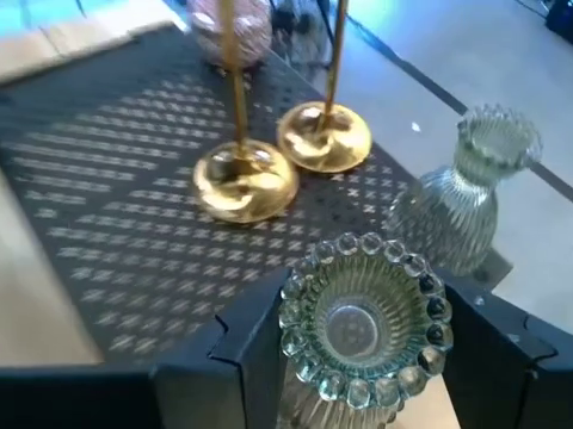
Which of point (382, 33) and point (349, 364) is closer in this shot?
point (349, 364)

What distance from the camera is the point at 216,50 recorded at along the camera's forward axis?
29.0 cm

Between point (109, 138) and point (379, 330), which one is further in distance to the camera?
point (109, 138)

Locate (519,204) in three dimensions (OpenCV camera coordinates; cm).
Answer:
(93.3, -4.1, 145.4)

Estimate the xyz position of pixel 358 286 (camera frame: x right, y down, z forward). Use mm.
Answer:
(18, 18, 95)

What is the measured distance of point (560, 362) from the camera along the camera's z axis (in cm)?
5.3

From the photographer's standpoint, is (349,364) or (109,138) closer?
(349,364)

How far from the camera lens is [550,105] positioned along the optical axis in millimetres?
1769

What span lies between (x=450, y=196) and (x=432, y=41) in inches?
85.08

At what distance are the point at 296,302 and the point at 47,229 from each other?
19.9 cm

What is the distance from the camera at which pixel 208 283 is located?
0.218 meters

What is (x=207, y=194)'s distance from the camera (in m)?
0.242

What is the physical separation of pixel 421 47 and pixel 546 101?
684mm

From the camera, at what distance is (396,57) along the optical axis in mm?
1923

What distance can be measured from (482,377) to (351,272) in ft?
0.121

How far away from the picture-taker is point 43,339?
0.333 metres

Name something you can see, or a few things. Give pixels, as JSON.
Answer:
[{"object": "pale-green glass candle holder", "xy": [362, 312]}]

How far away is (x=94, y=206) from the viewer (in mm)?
243
